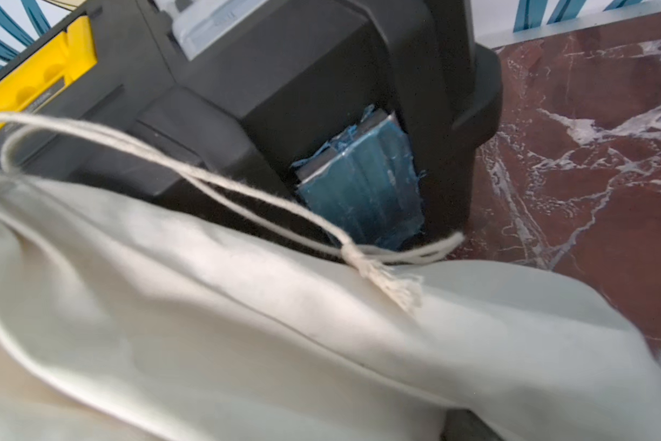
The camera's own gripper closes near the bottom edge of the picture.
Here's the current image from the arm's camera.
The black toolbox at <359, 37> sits 11.3 cm from the gripper's fingertips.
